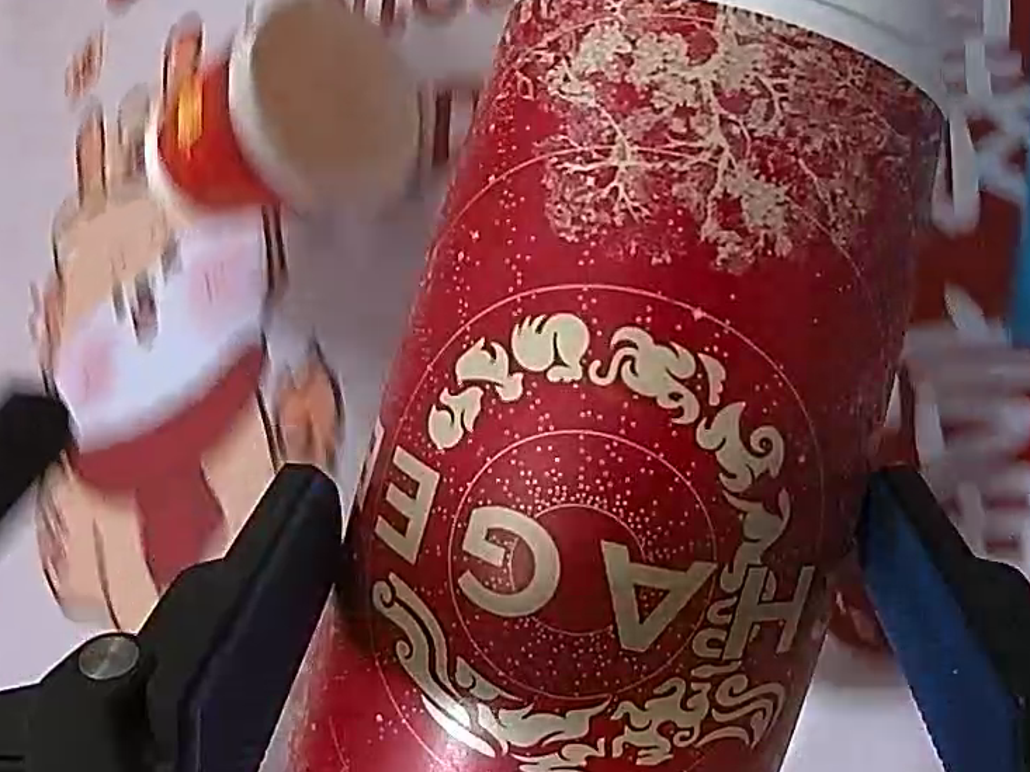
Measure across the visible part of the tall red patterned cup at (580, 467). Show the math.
Physical span ≈ 6.4 cm
Opposite edges: (382, 413), (848, 541)
Apparent span = √((848 − 382)² + (541 − 413)²) = 483 px
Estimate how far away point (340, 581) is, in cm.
11.1
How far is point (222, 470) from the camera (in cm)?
30.0
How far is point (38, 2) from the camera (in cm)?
43.5
